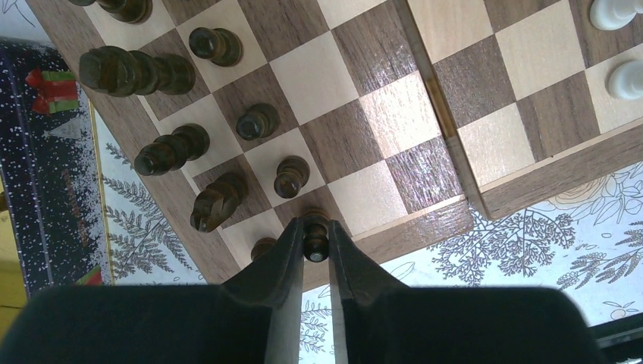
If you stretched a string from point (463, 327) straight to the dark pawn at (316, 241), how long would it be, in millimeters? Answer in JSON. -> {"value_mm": 100}
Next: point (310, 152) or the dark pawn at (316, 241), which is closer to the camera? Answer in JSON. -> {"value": "dark pawn at (316, 241)"}
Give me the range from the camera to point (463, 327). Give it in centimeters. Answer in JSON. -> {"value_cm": 3.1}
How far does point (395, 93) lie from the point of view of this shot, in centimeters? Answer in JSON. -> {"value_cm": 14.3}
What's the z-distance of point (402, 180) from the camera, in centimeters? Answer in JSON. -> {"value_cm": 15.5}
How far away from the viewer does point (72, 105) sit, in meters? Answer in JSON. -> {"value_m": 0.160}
